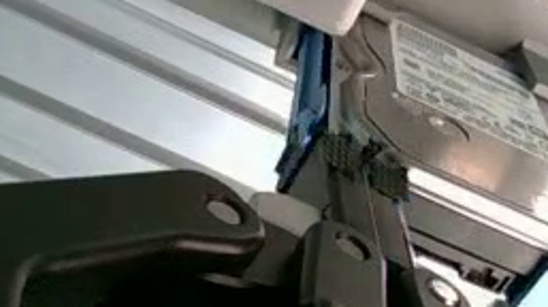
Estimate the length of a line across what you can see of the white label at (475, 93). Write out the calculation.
True size ≈ 5.9 cm
Edges: (395, 55), (547, 127)
Size in the image = sqrt((547 - 395)^2 + (127 - 55)^2) = 168 px
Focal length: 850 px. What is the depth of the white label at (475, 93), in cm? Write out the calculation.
Distance from the camera = focal length * true size / size in the image = 850 * 5.9 / 168 = 29.9 cm
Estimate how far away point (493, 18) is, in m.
0.340
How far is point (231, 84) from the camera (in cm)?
37.2
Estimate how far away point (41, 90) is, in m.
0.378
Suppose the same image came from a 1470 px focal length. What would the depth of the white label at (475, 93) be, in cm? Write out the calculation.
Distance from the camera = focal length * true size / size in the image = 1470 * 5.9 / 168 = 51.6 cm
